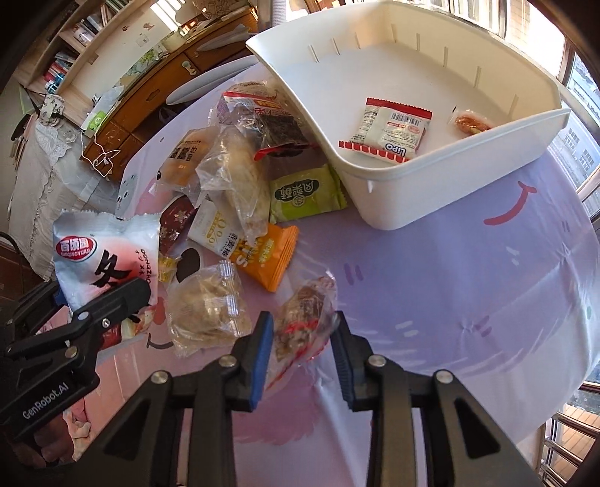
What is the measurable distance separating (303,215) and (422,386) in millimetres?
151

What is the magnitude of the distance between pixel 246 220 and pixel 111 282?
0.309 ft

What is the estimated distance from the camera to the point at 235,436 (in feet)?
0.523

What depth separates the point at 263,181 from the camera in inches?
6.56

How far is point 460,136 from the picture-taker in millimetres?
158

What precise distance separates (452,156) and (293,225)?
12.5cm

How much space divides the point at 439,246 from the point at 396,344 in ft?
0.255

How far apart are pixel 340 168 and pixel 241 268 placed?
117 millimetres

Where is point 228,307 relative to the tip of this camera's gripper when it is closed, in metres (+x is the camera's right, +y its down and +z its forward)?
(-0.055, 0.000, 0.032)

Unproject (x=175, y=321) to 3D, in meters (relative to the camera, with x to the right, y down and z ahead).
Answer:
(-0.109, 0.055, 0.172)

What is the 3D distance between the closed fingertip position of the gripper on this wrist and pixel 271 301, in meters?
0.059

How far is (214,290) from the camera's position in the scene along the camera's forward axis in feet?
0.549

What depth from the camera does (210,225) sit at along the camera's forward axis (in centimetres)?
20.5

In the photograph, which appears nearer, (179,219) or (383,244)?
(383,244)

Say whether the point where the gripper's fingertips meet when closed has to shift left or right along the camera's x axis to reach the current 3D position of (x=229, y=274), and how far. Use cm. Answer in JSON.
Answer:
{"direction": "left", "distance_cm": 5.7}

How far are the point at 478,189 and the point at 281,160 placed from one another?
0.180m

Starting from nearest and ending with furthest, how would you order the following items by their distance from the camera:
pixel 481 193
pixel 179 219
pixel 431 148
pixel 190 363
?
pixel 481 193
pixel 431 148
pixel 190 363
pixel 179 219

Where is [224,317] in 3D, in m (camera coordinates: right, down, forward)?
(-0.057, 0.044, 0.158)

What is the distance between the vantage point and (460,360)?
0.397 feet

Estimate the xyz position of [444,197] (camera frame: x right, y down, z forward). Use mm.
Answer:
(96, -40, 128)

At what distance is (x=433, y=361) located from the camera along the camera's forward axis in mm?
129

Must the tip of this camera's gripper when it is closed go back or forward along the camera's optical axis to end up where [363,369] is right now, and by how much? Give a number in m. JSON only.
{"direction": "back", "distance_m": 0.052}

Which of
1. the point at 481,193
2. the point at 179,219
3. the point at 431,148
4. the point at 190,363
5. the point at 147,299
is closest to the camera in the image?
the point at 147,299

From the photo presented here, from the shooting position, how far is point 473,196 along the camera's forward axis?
0.474ft

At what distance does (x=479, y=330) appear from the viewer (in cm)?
12.1

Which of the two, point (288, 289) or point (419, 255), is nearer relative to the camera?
point (419, 255)

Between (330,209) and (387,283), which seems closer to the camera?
(387,283)
